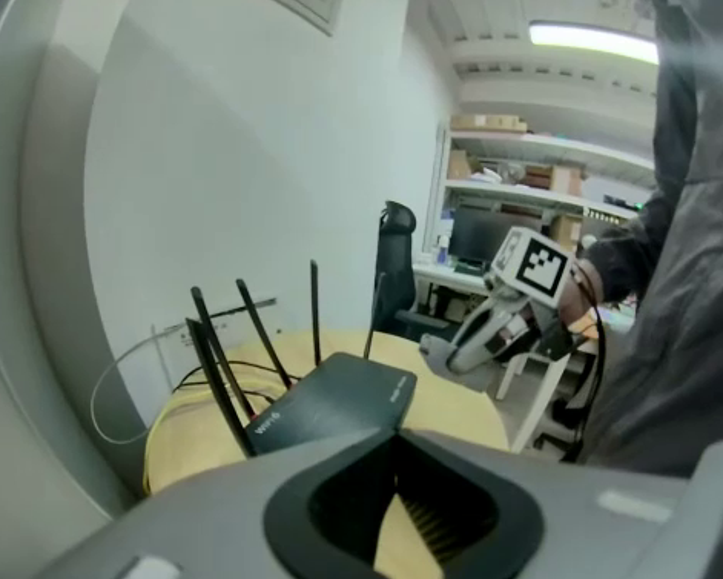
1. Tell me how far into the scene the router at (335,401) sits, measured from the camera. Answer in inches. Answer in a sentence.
The z-distance from the camera to the router at (335,401) is 12.3 inches.
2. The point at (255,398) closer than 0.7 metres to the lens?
Yes
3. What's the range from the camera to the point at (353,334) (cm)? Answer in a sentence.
The point at (353,334) sits 62.8 centimetres from the camera.
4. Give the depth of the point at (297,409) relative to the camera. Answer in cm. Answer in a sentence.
The point at (297,409) has a depth from the camera of 29.2 centimetres.
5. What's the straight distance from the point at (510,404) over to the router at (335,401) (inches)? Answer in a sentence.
In the real scene, the point at (510,404) and the router at (335,401) are separated by 63.9 inches, point to point.
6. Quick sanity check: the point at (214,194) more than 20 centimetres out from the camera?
Yes
